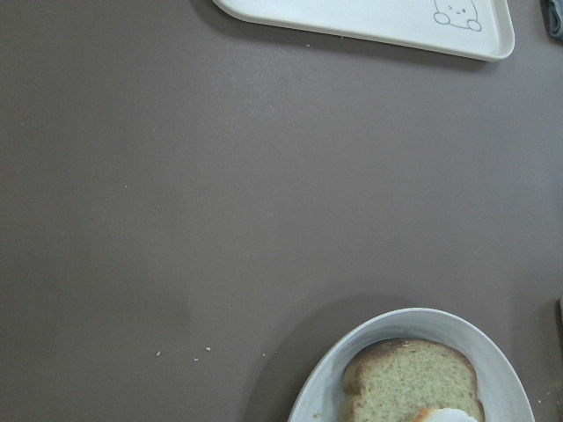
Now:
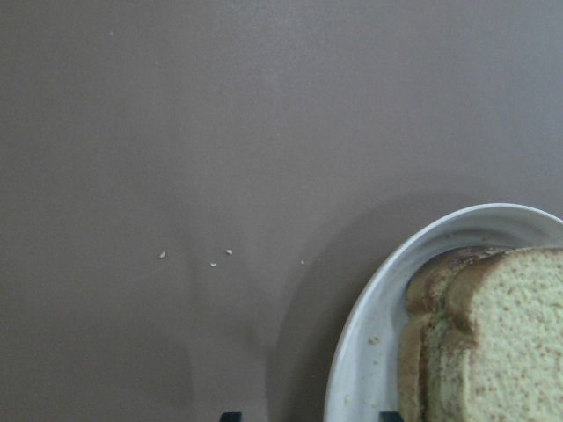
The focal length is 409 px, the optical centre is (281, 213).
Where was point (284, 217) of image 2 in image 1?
[250, 319]
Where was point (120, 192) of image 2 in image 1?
[128, 307]
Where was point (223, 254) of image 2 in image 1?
[203, 351]
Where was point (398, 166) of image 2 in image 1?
[339, 274]
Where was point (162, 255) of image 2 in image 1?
[157, 354]
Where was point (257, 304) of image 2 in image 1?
[228, 389]
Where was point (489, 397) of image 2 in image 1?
out of view
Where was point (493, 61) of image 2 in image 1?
[414, 186]
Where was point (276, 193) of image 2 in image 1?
[245, 301]
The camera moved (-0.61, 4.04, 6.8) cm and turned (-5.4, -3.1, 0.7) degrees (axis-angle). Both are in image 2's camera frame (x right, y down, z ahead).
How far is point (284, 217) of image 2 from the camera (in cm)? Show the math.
Same point in image 1: (250, 319)
Lens distortion: small
Corrected for the turn = (250, 319) rotated by (5.4, 3.1, -0.7) degrees = (274, 279)
Parallax in y = 279 - 217 = 62 px
Pixels from centre = 279 - 213 = 66 px
Depth = (focal length × move down - pixels from centre × move ahead) / parallax = (409 × 4.04 - 66 × 6.8) / 62 = (1652.36 - 448.8) / 62 = 1203.56 / 62 = 19.4 cm
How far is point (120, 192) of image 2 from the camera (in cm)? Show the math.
Same point in image 1: (128, 307)
Lens distortion: small
Corrected for the turn = (128, 307) rotated by (5.4, 3.1, -0.7) degrees = (156, 267)
Parallax in y = 267 - 192 = 75 px
Pixels from centre = 267 - 213 = 54 px
Depth = (focal length × move down - pixels from centre × move ahead) / parallax = (409 × 4.04 - 54 × 6.8) / 75 = (1652.36 - 367.2) / 75 = 1285.16 / 75 = 17.1 cm
